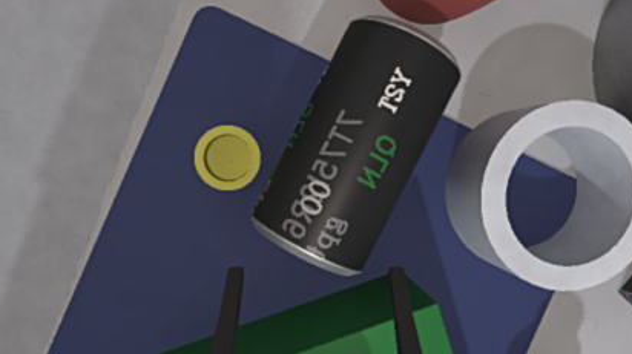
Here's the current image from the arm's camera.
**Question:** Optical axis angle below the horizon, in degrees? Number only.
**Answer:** 83

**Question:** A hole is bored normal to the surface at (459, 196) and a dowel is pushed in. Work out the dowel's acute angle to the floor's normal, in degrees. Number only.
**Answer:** 90

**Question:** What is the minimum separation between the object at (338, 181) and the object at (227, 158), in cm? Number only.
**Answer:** 1.1

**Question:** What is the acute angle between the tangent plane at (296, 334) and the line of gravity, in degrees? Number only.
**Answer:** 0

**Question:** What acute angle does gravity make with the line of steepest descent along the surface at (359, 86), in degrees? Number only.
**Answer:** 60

